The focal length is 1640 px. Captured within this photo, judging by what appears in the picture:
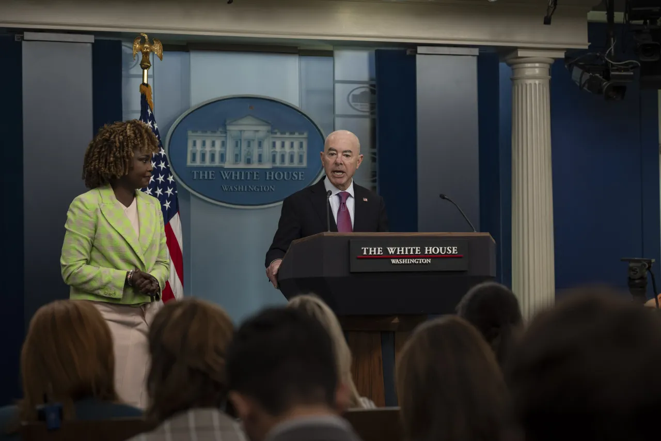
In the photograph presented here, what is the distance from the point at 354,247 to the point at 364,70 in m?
6.74

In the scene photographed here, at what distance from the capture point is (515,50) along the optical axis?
1202 centimetres

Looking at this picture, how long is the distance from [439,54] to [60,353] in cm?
815

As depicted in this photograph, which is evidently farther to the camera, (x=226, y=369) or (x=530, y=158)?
(x=530, y=158)

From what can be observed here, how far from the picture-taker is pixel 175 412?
9.93ft

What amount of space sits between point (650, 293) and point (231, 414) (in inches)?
392

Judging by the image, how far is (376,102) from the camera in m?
12.4

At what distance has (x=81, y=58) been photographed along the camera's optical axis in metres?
10.7

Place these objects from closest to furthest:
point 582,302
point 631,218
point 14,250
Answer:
point 582,302 < point 14,250 < point 631,218

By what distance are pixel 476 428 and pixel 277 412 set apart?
732mm

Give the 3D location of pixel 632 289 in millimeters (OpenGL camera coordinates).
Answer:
(1981, -450, -10719)

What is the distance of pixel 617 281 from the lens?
1373 cm

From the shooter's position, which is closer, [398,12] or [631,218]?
[398,12]

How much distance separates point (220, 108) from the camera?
12070 mm

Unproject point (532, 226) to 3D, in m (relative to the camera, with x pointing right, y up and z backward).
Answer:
(1.49, -0.04, -12.09)

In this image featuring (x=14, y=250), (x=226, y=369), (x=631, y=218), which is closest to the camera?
(x=226, y=369)

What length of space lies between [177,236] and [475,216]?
251 centimetres

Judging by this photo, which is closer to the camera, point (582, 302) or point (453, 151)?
point (582, 302)

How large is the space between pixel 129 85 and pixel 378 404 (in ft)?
20.0

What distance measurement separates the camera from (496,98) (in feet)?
40.9

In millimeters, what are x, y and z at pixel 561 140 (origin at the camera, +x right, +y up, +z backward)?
(1941, 672, -13742)

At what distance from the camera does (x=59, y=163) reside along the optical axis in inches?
415

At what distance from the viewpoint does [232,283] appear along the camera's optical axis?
1213 centimetres
